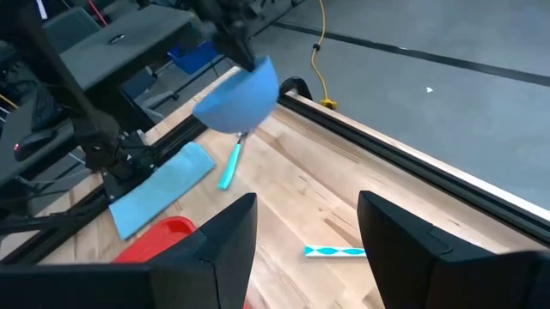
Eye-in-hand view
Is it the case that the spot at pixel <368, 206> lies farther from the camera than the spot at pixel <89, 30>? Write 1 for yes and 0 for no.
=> 0
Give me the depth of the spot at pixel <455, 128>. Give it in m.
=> 1.44 metres
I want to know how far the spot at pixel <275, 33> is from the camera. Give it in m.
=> 3.00 metres
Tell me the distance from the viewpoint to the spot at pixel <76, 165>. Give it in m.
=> 2.29 metres
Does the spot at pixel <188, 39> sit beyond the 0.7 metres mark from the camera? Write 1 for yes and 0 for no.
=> 0
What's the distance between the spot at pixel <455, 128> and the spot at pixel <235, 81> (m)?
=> 1.35 metres
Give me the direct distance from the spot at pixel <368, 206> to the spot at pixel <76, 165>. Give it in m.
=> 2.78 metres
